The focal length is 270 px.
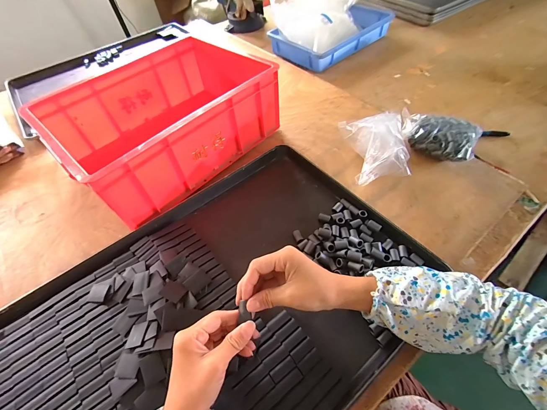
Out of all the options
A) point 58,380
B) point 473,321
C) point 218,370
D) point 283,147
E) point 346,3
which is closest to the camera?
point 218,370

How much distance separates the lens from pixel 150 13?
215.7 centimetres

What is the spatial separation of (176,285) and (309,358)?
21.1cm

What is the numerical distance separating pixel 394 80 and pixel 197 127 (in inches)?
22.95

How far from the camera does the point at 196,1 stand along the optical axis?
1949mm

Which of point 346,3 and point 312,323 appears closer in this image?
point 312,323

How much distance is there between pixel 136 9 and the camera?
2.078m

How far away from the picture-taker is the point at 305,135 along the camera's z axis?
2.014 feet

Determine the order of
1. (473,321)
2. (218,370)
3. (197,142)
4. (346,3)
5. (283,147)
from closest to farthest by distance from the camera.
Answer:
(218,370) → (473,321) → (197,142) → (283,147) → (346,3)

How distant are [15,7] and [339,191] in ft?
8.369

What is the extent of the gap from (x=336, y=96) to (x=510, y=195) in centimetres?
43.2

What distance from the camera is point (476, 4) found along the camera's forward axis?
1006mm

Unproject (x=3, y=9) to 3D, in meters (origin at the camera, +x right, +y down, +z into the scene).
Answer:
(-1.757, -1.270, 1.744)

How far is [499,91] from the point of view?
701 mm

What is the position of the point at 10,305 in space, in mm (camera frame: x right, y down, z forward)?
(-392, 150, 400)

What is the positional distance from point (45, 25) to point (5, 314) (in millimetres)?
2370

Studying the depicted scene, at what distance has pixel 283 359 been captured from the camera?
34.2 centimetres

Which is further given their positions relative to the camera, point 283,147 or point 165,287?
point 283,147

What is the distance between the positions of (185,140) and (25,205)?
0.387 metres

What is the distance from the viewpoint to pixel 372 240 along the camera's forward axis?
43.2 centimetres

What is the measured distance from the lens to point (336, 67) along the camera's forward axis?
0.818m

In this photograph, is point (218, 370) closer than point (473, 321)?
Yes

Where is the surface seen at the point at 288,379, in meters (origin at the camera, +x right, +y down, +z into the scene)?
(0.019, 0.214, 0.329)
